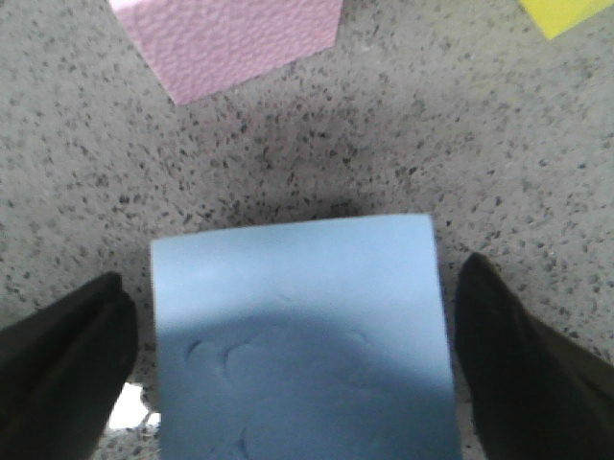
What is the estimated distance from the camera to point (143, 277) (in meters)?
0.153

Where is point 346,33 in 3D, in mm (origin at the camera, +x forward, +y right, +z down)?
(168, 14, -63)

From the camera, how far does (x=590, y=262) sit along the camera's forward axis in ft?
0.521

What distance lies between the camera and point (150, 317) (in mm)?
151

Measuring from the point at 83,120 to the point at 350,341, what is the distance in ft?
0.395

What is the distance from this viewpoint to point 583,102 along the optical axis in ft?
0.550

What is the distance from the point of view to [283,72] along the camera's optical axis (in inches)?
6.50

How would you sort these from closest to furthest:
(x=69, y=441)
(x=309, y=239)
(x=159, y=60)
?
(x=69, y=441)
(x=309, y=239)
(x=159, y=60)

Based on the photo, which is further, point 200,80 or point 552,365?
point 200,80

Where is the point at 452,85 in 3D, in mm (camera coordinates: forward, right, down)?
(167, 51, -43)

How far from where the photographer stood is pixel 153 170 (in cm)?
15.8

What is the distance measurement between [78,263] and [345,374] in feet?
0.334

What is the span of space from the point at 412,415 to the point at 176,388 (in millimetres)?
46

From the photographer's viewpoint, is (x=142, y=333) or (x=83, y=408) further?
(x=142, y=333)

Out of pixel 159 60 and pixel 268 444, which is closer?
pixel 268 444

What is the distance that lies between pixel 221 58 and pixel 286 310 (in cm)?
8.4

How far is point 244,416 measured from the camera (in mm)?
92

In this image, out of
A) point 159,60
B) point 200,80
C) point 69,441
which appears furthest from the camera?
point 200,80

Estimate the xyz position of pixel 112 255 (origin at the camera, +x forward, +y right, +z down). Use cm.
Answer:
(15.3, -6.3, 1.5)

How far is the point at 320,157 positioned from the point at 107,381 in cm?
9.8

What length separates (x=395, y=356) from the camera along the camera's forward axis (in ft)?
0.310

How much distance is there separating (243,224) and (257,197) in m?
0.010

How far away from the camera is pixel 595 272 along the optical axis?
6.23 inches
